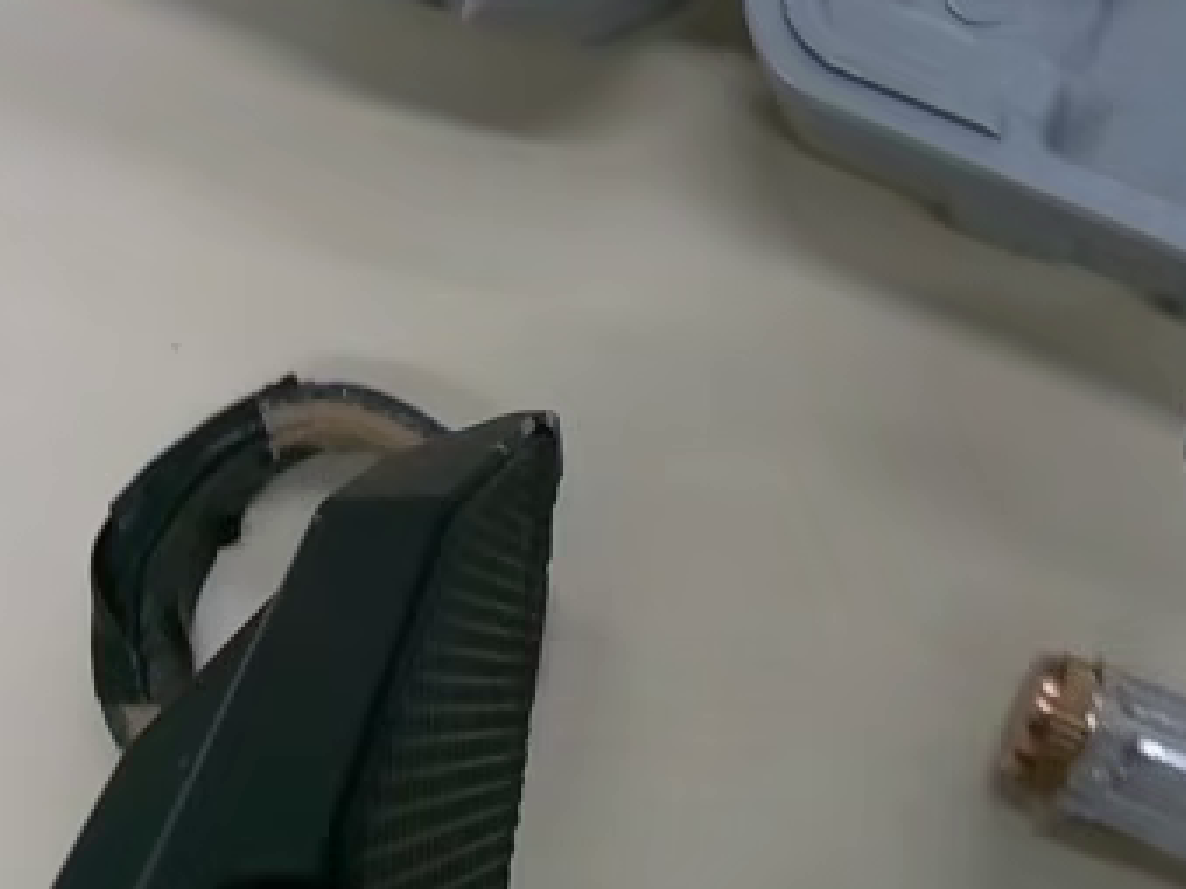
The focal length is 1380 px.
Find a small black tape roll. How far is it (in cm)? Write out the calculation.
Pixel: (183, 526)
Edge pixels: (91, 649), (357, 386)
Size in pixels = √((357 − 91)² + (649 − 386)²) = 374 px
Real size ≈ 3.6 cm
Distance = focal length × real size ÷ size in pixels = 1380 × 3.6 ÷ 374 = 13.3 cm
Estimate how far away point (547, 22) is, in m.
0.150
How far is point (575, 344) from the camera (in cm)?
15.0
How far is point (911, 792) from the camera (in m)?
0.132
